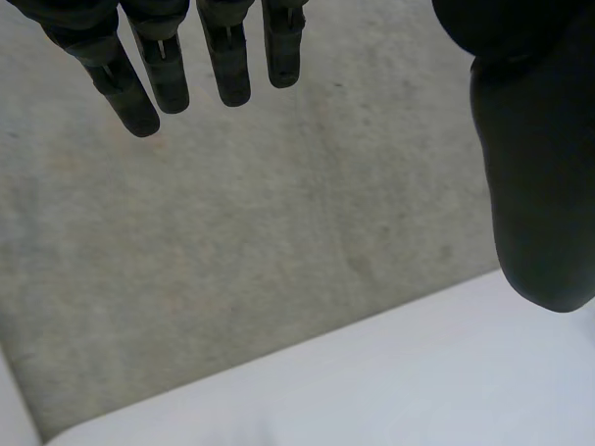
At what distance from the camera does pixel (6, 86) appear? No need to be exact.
The depth is 57 centimetres.

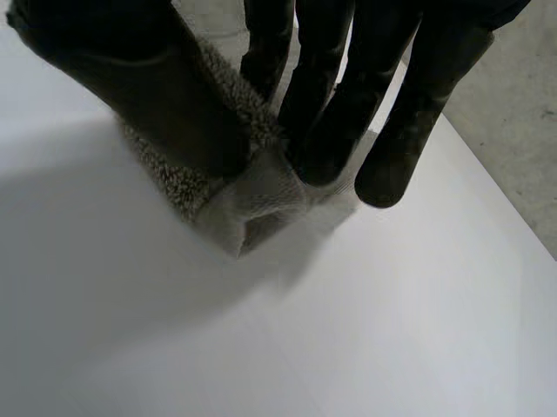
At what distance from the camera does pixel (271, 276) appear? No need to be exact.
The depth is 22 centimetres.

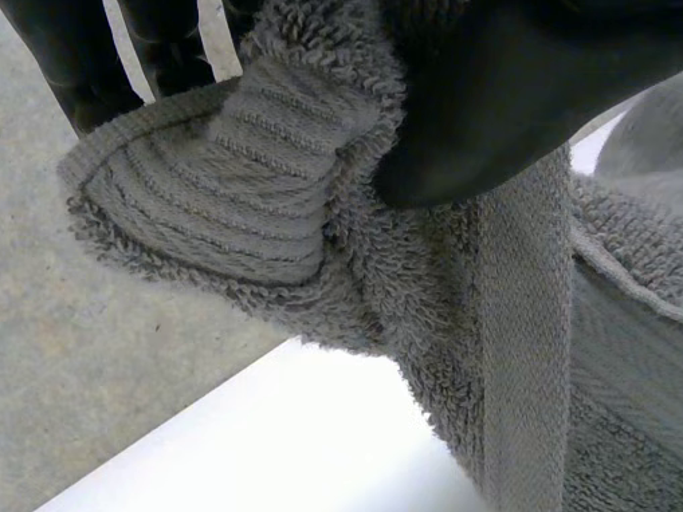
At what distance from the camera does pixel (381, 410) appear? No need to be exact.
The depth is 37 centimetres.

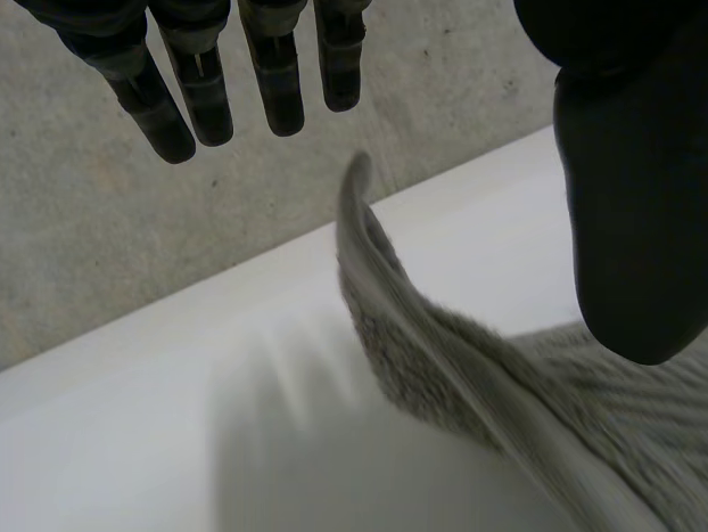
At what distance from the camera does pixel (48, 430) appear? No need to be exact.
The depth is 31 centimetres.

